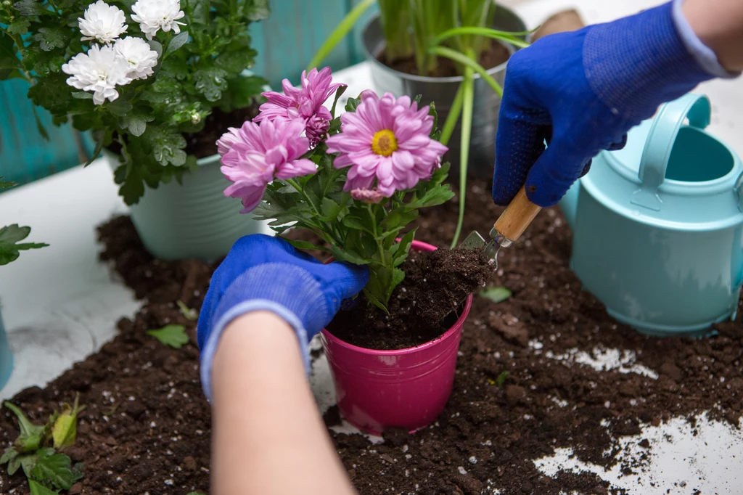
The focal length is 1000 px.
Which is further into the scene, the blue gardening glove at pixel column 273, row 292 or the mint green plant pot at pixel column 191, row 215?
the mint green plant pot
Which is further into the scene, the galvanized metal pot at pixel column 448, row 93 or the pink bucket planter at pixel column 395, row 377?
the galvanized metal pot
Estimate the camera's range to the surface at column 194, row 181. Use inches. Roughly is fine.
33 in
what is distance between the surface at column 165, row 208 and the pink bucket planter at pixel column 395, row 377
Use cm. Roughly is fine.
28 cm
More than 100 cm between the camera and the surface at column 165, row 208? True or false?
false
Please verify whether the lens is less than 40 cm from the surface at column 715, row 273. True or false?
false
